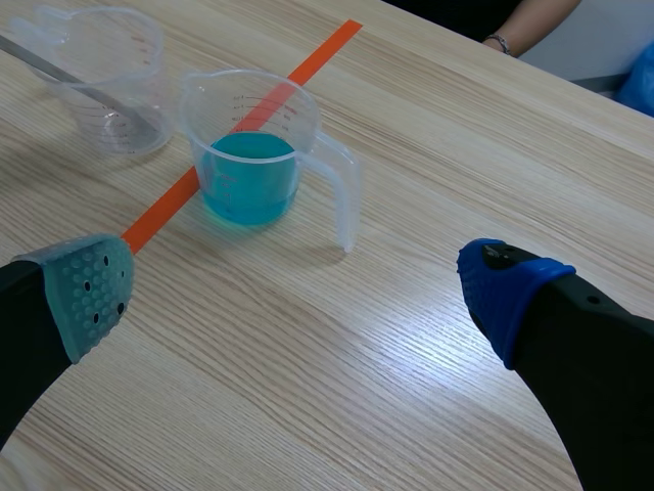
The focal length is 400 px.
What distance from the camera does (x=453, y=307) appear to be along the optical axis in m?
0.313

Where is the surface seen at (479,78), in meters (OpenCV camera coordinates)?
(0.170, -0.191, 0.458)

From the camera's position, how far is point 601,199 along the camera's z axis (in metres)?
0.388

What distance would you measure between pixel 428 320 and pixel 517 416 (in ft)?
0.292

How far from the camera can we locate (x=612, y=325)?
66 mm

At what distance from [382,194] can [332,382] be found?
169 millimetres

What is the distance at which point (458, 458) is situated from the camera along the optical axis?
0.261m

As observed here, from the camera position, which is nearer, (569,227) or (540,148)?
(569,227)

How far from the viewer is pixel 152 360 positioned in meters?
0.270

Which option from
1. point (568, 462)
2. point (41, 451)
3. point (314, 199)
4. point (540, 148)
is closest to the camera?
point (41, 451)

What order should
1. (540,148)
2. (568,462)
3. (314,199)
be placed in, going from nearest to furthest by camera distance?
(568,462), (314,199), (540,148)

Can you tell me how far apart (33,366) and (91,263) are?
24 mm

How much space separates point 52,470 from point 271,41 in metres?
0.433

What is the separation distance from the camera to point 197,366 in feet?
0.890

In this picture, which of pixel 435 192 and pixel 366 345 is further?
pixel 435 192

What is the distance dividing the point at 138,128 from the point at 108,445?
0.755 ft

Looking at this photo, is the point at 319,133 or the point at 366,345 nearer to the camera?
the point at 319,133

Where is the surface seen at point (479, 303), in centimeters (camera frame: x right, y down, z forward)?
(3.7, 1.5, 10.2)

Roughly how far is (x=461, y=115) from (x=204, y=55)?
28.2cm

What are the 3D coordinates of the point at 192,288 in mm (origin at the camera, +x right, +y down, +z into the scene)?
(-105, 34, 298)

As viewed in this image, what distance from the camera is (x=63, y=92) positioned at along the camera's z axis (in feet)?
0.894

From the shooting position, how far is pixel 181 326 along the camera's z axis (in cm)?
28.3

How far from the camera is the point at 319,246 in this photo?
12.88 inches
